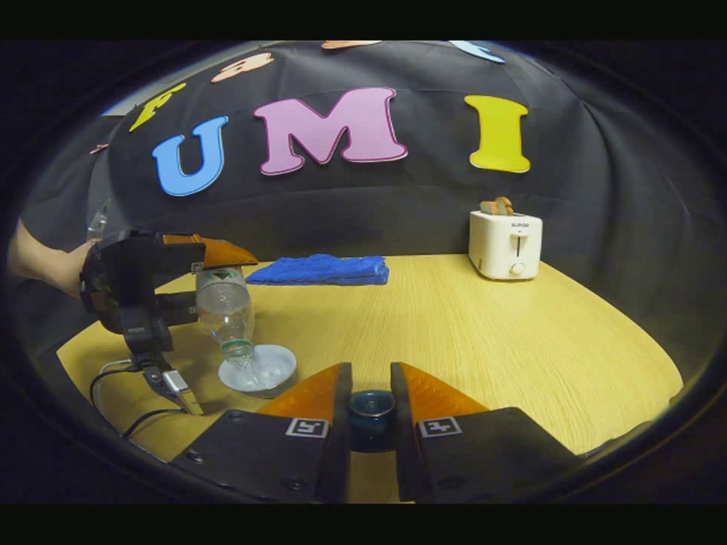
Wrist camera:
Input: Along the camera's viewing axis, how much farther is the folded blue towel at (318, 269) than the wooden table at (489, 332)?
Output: about 29 centimetres
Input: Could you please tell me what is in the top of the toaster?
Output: What looks like sliced bread is in the top of the toaster.
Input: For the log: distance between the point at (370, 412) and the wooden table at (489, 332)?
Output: about 27 centimetres
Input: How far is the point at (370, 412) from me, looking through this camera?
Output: about 9 centimetres
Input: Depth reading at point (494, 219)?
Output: about 42 centimetres
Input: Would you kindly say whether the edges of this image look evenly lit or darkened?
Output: The edges are darkened, with a black rounded border around the wide-angle view.
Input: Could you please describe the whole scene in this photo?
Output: A light wooden table stands in front of a black cloth backdrop decorated with large colourful letters. On the table are a white toaster, a folded blue cloth and a pale bowl, with a second gripper on the left holding a clear bottle tipped towards the bowl. In the foreground, a gripper with orange fingers is around a small dark blue round object.
